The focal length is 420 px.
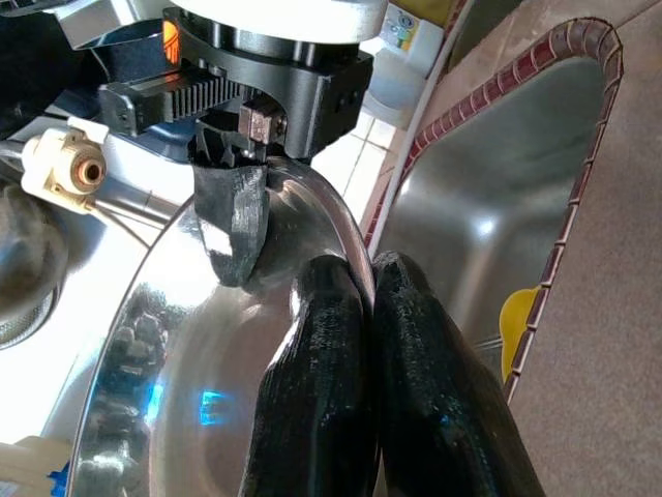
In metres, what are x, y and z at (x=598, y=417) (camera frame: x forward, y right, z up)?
(0.128, 0.081, -0.052)

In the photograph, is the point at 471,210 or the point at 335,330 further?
the point at 471,210

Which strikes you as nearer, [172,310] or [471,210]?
[172,310]

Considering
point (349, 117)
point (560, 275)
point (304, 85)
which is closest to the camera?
point (304, 85)

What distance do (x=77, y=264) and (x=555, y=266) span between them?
520 millimetres

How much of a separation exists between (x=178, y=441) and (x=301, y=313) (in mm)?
152

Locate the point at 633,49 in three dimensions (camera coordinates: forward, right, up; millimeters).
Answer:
(182, 131, 86)

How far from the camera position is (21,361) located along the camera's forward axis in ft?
1.654

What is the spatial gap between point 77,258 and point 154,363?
371 millimetres

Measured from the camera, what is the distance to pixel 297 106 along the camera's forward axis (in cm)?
12.4

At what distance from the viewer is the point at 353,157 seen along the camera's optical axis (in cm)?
58.9

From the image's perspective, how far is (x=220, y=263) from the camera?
177mm

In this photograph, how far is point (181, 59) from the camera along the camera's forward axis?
5.18 inches

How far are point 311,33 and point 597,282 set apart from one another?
12.8cm

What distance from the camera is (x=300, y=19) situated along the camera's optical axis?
0.107 meters

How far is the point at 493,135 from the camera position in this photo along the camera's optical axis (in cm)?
37.4

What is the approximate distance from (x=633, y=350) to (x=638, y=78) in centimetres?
11.6

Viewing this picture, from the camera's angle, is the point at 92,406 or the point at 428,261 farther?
the point at 428,261

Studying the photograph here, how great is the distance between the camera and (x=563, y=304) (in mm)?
160

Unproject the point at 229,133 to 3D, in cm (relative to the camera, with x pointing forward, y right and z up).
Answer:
(14.0, -3.5, 3.8)

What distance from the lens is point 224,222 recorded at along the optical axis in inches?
6.20

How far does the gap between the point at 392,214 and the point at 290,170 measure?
0.367m

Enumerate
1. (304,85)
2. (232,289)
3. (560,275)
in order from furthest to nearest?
1. (232,289)
2. (560,275)
3. (304,85)
